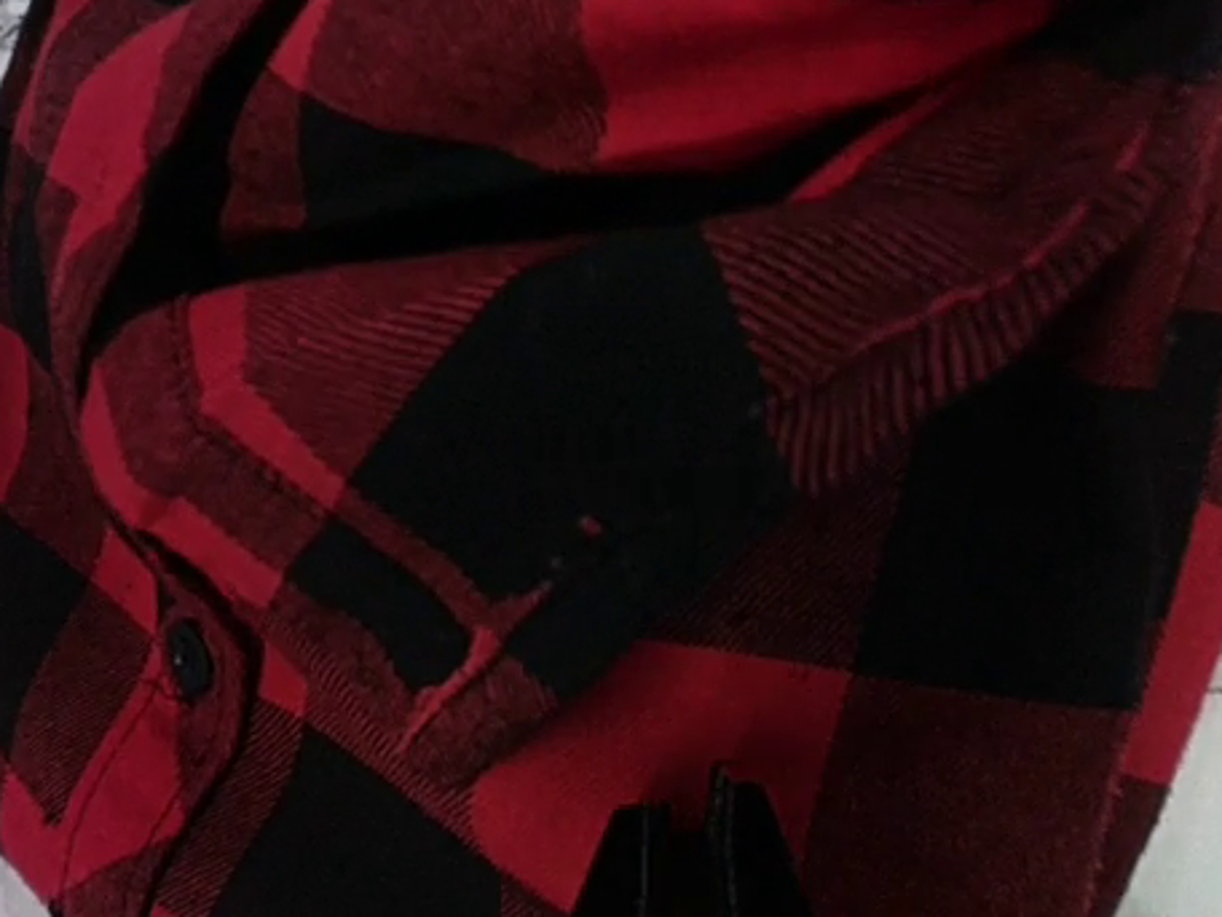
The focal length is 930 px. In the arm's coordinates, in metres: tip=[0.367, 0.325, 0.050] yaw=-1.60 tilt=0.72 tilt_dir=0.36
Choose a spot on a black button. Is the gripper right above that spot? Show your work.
Black button: pixel (186, 650)
Going straight down, the gripper lands at: (742, 767)
Gap right in the image ≈ -0.084 m
Gap up in the image ≈ 0.016 m
Image right, in the arm's axes = (cos(yaw), sin(yaw)) = (cos(-1.60), sin(-1.60)) = (-0.029, -1.000)
Image up, in the arm's axes = (-sin(yaw), cos(yaw)) = (1.000, -0.029)
Move = gap right × image right + gap up × image up = -0.084 × (-0.029, -1.000) + 0.016 × (1.000, -0.029) = (0.018, 0.084) m
Goal = tip + move = (0.367, 0.325) + (0.018, 0.084) = (0.385, 0.409) m
Distance to move = √(0.018² + 0.084²) = 0.086 m
Lined up (within 0.02 m)? 0.086 ≥ 0.02, so no
